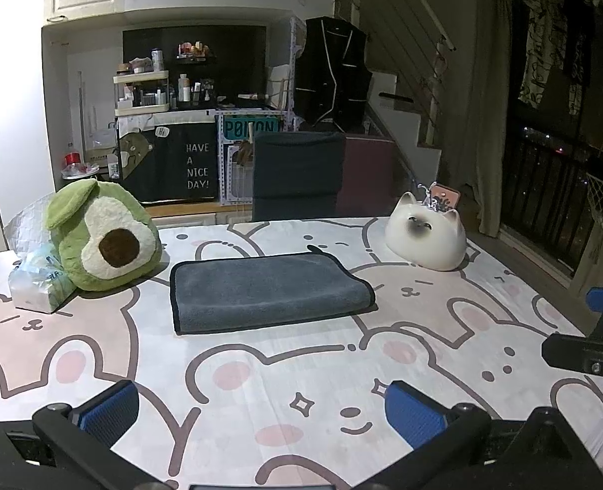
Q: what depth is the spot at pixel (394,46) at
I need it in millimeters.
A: About 2197 millimeters from the camera.
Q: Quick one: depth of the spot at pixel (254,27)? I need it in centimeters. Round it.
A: 226 centimeters.
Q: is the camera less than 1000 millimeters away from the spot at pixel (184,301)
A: Yes.
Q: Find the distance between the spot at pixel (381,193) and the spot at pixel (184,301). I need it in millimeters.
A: Straight line: 2017 millimeters.
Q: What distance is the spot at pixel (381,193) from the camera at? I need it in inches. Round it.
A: 93 inches.
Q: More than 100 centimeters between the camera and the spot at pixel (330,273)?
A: No.
